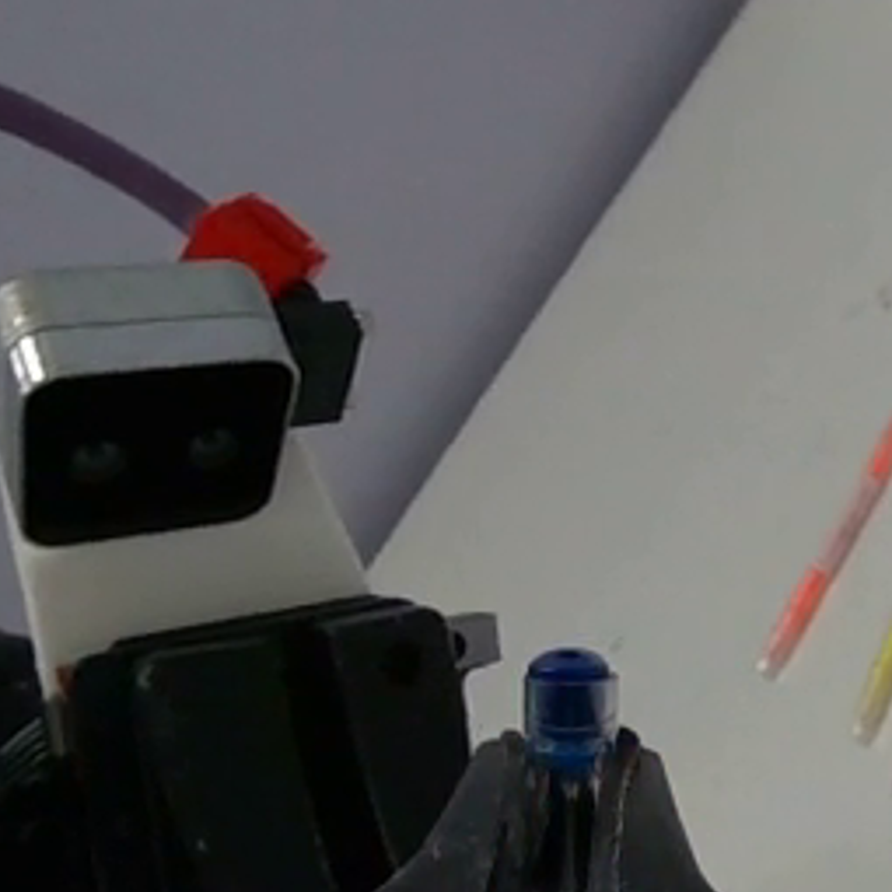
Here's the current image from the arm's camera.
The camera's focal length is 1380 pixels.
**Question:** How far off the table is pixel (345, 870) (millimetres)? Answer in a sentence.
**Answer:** It's 326 millimeters up.

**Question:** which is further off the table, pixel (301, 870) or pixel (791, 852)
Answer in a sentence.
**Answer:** Pixel (301, 870) is higher.

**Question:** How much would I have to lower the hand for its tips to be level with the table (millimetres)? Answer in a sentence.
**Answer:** The tips are 358 millimeters up.

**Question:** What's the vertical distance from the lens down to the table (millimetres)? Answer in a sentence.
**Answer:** It's 464 millimeters up.

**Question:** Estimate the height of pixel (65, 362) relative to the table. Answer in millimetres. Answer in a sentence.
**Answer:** It's 395 millimeters up.

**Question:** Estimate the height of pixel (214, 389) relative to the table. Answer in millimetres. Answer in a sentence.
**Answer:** It's 374 millimeters up.

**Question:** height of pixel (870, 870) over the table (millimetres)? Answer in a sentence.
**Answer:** Its height is 0 millimeters.

